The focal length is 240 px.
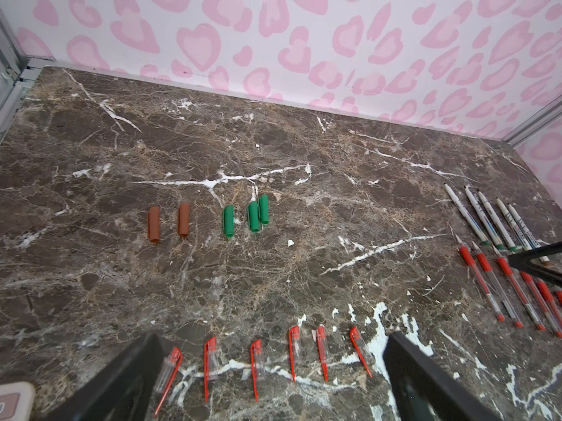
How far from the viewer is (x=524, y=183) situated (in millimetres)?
626

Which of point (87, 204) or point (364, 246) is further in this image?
point (364, 246)

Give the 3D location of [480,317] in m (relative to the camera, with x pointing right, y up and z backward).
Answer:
(0.306, -0.154, -0.379)

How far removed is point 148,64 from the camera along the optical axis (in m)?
0.42

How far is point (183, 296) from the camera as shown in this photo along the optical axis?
0.26m

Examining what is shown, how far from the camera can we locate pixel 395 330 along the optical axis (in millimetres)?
324

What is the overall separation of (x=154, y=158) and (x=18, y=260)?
18.1cm

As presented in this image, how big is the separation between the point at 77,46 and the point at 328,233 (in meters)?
0.50

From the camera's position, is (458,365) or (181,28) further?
(181,28)

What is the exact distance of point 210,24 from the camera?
1.267 feet

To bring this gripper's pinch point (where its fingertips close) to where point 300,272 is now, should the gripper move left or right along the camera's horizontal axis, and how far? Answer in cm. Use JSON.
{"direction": "right", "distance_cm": 3.1}

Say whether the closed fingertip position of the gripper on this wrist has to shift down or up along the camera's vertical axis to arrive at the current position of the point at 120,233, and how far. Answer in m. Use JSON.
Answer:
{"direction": "up", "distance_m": 0.025}

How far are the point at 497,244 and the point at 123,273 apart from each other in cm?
62.2

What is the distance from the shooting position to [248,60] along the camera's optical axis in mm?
443

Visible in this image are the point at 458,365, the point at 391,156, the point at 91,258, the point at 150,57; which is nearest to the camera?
the point at 91,258

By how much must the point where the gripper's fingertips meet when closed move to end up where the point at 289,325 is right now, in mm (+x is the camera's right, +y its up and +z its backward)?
(15, -79, -191)

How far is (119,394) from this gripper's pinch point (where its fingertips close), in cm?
5.0

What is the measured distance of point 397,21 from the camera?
43.5cm

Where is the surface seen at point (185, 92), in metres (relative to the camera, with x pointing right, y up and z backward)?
(-0.174, 0.200, -0.421)

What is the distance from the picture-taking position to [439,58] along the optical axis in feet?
1.66

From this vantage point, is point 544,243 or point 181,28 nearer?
point 181,28

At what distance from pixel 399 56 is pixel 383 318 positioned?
0.47m

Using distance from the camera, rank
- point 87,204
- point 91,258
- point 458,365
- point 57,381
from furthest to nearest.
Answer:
1. point 458,365
2. point 87,204
3. point 91,258
4. point 57,381

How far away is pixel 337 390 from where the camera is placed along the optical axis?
0.878 ft

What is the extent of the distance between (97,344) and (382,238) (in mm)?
393

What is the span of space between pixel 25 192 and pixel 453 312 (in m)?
0.59

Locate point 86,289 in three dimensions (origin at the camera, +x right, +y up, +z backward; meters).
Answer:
(-0.203, -0.078, -0.237)
